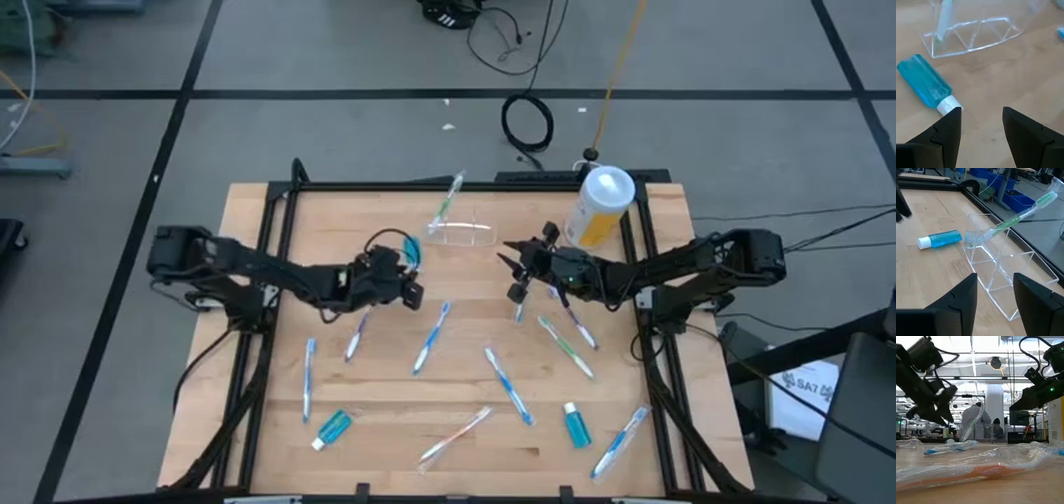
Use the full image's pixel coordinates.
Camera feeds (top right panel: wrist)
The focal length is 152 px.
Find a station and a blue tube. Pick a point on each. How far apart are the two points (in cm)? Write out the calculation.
Station: at (973, 34), depth: about 25.0 cm
Blue tube: at (925, 86), depth: about 16.2 cm
Offset across the image: about 10.2 cm
Depth offset = 25.0 - 16.2 = 8.8 cm
Total distance = sqrt(offset across the image^2 + depth offset^2) = sqrt(10.2^2 + 8.8^2) = 13.5 cm
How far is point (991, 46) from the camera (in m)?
0.245
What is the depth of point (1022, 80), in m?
0.223
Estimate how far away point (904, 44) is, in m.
0.208
